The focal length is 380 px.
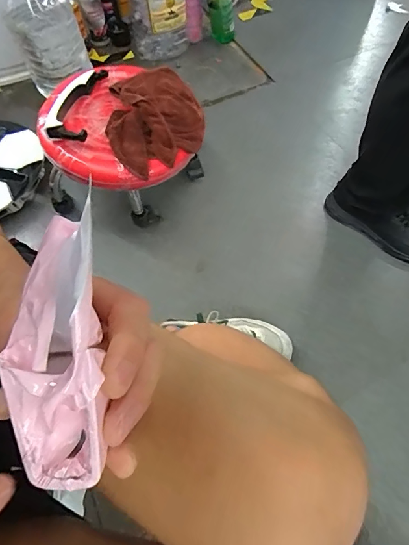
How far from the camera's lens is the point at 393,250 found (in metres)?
0.760

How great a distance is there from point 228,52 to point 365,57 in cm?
44.2

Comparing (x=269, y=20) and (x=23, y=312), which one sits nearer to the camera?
(x=23, y=312)

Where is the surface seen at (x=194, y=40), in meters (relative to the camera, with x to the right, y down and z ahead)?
(-0.029, -0.740, 1.130)

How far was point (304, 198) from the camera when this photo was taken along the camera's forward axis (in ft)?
2.835

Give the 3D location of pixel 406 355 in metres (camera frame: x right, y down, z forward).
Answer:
(0.377, 0.149, 0.682)

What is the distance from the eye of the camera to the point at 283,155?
94.8 cm

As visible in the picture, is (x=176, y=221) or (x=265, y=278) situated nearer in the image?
(x=265, y=278)

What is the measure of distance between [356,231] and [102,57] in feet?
3.077

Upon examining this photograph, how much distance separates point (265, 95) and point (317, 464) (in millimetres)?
1057

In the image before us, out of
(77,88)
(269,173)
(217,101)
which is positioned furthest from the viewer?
(217,101)

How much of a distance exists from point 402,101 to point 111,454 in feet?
1.931

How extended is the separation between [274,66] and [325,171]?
1.522 feet

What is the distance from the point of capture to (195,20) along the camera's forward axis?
3.646 feet

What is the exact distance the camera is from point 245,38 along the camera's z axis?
118.6 centimetres

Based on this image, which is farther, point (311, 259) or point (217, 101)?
point (217, 101)

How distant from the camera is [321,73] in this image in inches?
43.70

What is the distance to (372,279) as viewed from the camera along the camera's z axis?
29.62 inches

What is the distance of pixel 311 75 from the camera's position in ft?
3.631

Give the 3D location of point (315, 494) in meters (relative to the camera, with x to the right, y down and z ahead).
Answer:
(0.055, 0.107, 0.191)

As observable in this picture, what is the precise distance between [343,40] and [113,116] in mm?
942

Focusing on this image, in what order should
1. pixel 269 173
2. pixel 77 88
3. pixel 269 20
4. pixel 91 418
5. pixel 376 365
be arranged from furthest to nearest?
pixel 269 20 → pixel 269 173 → pixel 77 88 → pixel 376 365 → pixel 91 418

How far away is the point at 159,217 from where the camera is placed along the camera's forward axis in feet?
2.726
